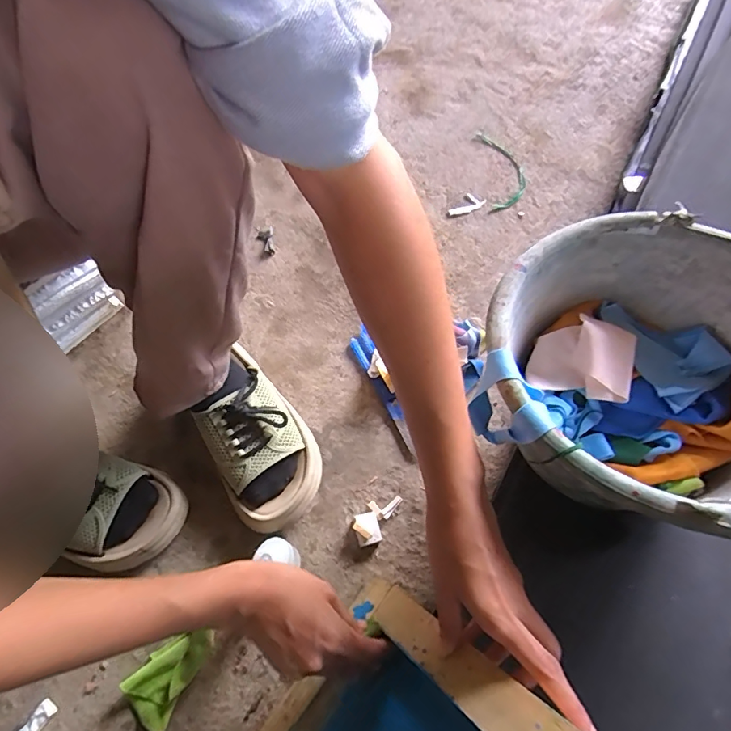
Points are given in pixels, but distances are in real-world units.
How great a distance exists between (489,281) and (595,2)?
723mm

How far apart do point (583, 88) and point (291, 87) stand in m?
0.797

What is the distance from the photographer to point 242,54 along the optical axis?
182 mm

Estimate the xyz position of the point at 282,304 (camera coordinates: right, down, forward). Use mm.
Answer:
(-111, -82, 606)

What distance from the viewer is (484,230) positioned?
65.6 cm

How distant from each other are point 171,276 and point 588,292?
0.352 meters

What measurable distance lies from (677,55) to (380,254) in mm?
882

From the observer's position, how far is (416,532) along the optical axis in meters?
0.478

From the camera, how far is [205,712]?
1.336ft

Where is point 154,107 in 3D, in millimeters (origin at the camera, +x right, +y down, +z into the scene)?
(-94, -115, 202)

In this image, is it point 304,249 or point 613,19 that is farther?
point 613,19

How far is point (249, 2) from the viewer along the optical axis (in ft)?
0.574

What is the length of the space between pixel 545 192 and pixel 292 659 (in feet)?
2.220

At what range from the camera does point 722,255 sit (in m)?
0.362

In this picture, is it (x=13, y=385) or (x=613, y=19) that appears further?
(x=613, y=19)

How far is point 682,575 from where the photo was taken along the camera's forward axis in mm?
380

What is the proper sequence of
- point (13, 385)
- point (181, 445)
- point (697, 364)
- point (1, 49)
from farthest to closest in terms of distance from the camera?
point (181, 445) > point (697, 364) > point (13, 385) > point (1, 49)

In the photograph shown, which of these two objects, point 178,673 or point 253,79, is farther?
point 178,673

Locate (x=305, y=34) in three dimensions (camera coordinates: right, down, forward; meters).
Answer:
(-0.024, -0.134, 0.184)

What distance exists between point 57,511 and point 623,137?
879 mm

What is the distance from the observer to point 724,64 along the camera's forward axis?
0.692 m

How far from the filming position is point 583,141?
730mm

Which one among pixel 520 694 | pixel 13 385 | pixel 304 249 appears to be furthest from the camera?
pixel 304 249
